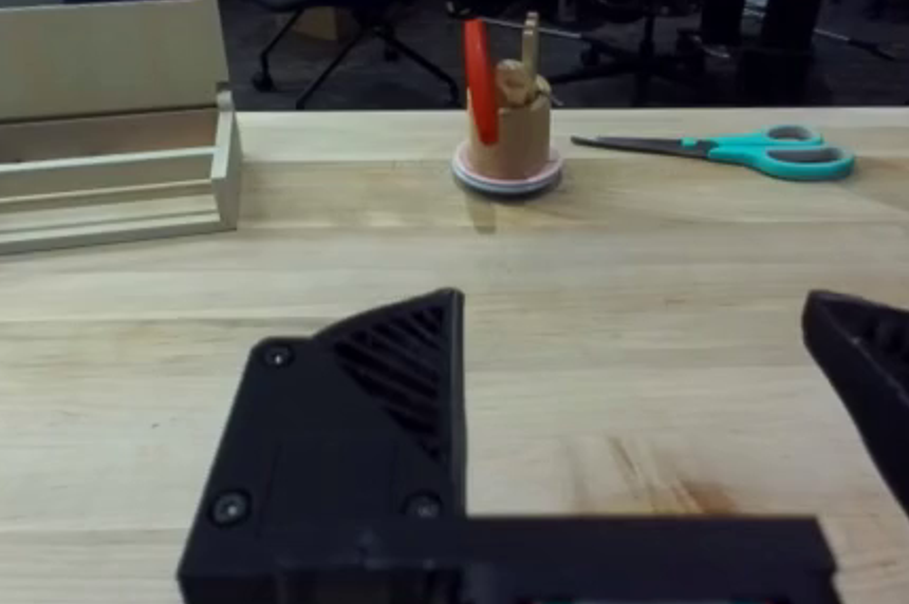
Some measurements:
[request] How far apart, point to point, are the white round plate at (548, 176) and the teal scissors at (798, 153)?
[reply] 19.9 centimetres
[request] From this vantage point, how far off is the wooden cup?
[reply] 53.6 centimetres
